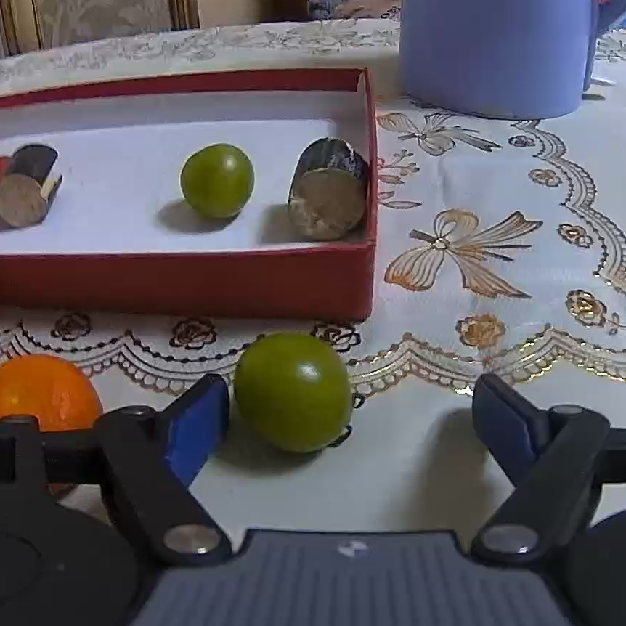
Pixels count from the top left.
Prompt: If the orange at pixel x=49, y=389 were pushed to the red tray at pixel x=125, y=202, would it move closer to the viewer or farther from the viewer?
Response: farther

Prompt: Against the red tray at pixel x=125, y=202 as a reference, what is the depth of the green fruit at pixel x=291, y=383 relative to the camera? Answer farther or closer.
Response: closer

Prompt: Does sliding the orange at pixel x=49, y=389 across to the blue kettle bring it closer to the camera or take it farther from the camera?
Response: farther

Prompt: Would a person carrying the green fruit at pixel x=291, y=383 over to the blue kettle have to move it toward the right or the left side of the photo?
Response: right

